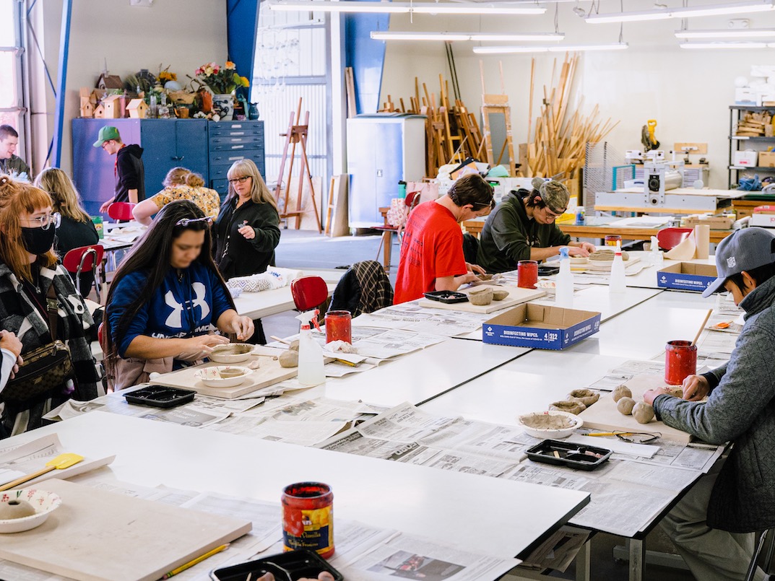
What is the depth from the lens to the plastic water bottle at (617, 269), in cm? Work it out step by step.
Opposite edges: (617, 251), (617, 292)
Actual span across the line of sight ≈ 21.1 cm
Span in pixels = 292 − 251 = 41 px
Focal length ≈ 1040 px
Depth = focal length × actual span / span in pixels = 1040 × 21.1 / 41 = 535.2 cm
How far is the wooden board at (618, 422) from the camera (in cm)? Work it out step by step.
Opposite edges: (578, 415), (690, 435)
Actual span across the line of sight ≈ 30.9 cm
Span in pixels = √((690 − 578)² + (435 − 415)²) = 114 px
Depth = focal length × actual span / span in pixels = 1040 × 30.9 / 114 = 281.9 cm
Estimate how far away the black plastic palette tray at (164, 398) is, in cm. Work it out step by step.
Opposite edges: (127, 392), (189, 402)
Actual span across the line of sight ≈ 18.9 cm
Span in pixels = √((189 − 127)² + (402 − 392)²) = 63 px
Depth = focal length × actual span / span in pixels = 1040 × 18.9 / 63 = 312.0 cm
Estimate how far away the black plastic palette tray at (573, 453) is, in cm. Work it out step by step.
Opposite edges: (530, 447), (606, 461)
Actual span across the line of sight ≈ 19.2 cm
Span in pixels = √((606 − 530)² + (461 − 447)²) = 77 px
Depth = focal length × actual span / span in pixels = 1040 × 19.2 / 77 = 259.3 cm
